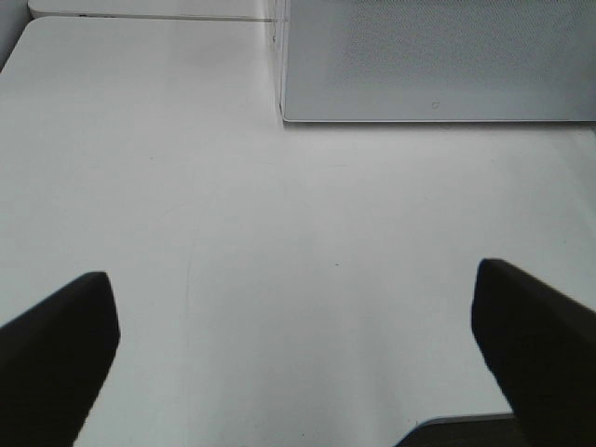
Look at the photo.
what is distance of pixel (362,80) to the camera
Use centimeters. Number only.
49.7

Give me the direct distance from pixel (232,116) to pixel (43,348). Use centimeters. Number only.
47.8

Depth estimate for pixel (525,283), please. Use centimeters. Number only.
10.4

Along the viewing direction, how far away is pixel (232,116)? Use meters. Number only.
0.547

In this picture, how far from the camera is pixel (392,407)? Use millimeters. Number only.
343

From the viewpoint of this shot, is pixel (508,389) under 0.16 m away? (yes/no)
Yes

